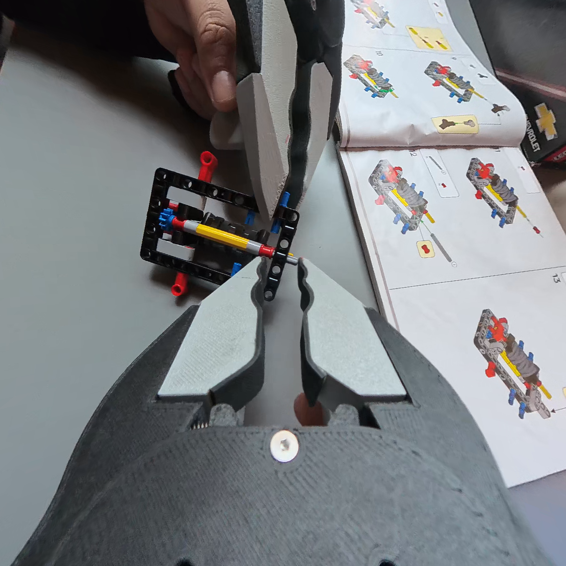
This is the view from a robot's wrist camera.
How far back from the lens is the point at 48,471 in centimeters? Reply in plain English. Relative to the camera, the point at 48,471 sits at a depth of 12.4 cm.
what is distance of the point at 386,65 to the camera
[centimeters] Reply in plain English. From the viewpoint of this photo, the point at 386,65 is 24.2 cm away.
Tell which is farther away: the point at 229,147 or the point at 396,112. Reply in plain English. Measured from the camera, the farther of the point at 229,147 and the point at 396,112 is the point at 396,112.
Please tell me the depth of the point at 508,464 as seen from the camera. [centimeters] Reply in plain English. From the lens, the point at 508,464 is about 15.1 cm away.
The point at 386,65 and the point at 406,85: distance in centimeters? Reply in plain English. distance from the point at 386,65 to the point at 406,85 is roughly 3.2 cm
